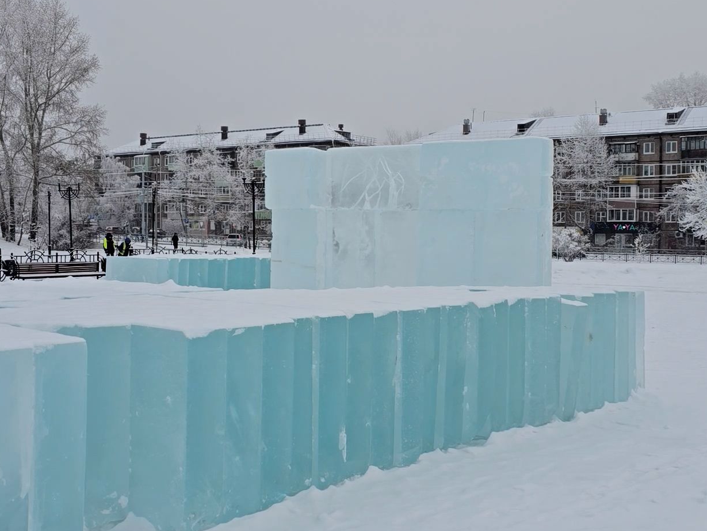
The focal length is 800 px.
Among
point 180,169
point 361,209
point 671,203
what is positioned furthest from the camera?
point 180,169

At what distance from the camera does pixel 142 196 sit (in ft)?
184

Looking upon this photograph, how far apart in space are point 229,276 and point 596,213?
49.4 meters

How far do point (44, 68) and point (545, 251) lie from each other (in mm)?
35742

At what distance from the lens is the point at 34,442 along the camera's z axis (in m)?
3.47

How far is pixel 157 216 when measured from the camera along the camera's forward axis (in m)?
73.0

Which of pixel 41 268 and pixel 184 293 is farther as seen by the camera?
pixel 41 268

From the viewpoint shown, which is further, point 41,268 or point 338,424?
point 41,268

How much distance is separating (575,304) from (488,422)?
168cm

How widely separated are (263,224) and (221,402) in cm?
6178

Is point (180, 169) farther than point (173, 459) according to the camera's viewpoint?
Yes

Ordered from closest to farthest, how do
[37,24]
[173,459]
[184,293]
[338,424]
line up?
[173,459] → [338,424] → [184,293] → [37,24]

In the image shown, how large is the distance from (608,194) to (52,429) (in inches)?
2299

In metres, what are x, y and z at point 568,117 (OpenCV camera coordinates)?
(16.58, -11.42, 61.45)

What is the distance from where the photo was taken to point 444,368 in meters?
6.05

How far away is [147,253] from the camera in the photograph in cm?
4236

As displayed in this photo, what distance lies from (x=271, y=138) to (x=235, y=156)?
363 centimetres

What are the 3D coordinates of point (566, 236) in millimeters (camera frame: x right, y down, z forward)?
(10565, -1410, 39531)

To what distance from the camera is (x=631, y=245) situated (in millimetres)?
57439

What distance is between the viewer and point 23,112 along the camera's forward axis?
4068 cm

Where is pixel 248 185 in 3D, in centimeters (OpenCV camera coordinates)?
(-774, -592, 5864)

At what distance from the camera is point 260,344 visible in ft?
15.3

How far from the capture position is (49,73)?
40.6 m
